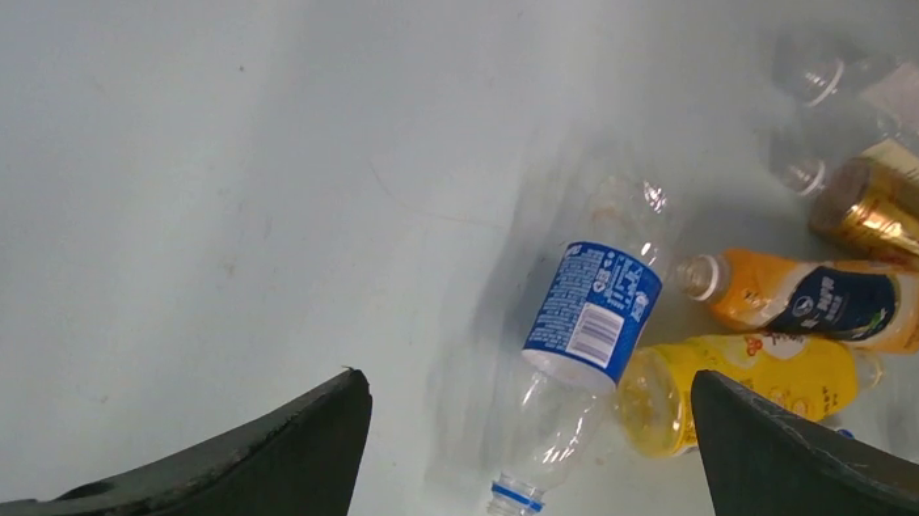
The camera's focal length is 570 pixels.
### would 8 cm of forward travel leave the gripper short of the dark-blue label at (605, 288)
Yes

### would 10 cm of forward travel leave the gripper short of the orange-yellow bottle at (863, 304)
Yes

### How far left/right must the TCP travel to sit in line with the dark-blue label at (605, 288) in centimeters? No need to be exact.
4 to the right

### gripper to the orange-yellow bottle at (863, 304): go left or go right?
right

